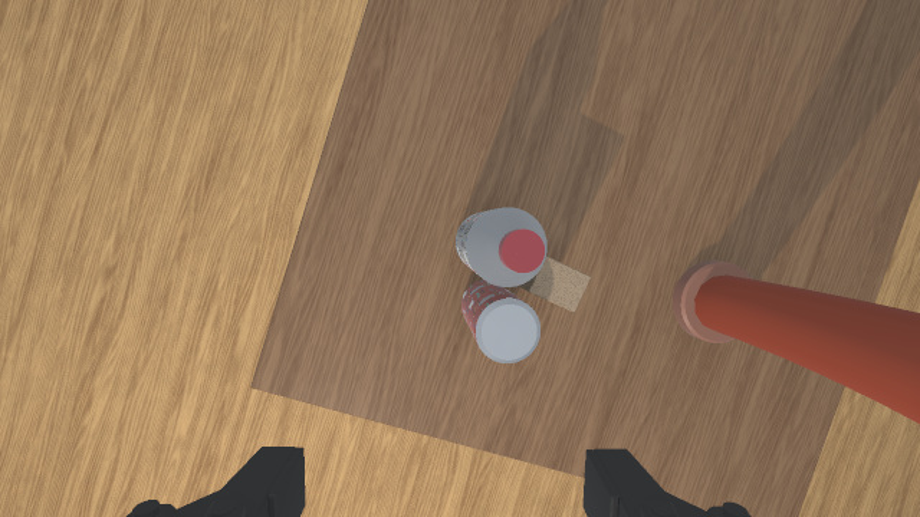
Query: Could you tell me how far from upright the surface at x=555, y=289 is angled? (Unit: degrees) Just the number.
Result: 90
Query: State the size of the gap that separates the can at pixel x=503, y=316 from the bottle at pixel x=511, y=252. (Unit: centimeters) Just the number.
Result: 0.8
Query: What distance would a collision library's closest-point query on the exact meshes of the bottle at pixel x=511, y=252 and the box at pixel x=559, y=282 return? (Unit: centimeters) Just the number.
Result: 0.5
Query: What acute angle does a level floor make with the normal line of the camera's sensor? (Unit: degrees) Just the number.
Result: 84
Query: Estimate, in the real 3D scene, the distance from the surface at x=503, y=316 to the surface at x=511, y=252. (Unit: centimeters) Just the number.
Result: 7.2
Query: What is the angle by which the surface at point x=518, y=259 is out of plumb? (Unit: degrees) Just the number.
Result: 90
